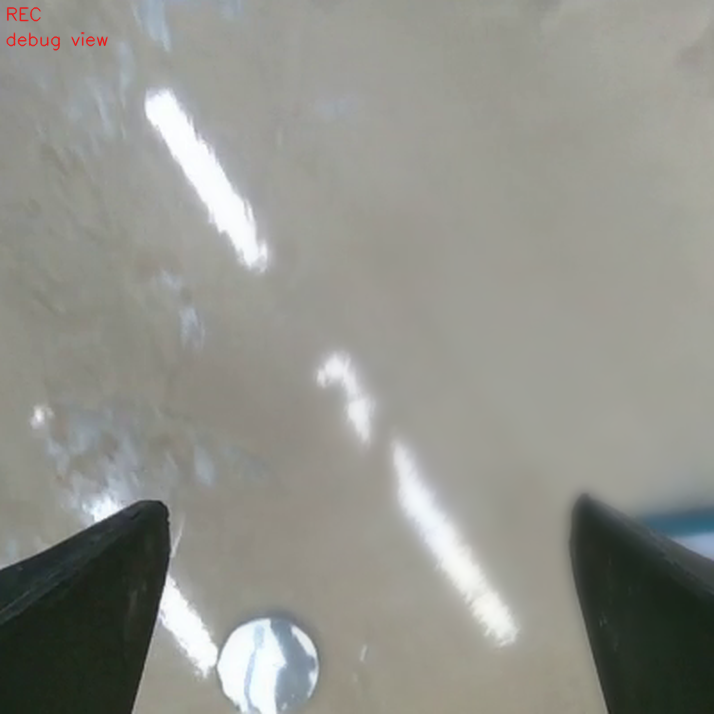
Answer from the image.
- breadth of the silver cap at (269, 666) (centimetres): 5
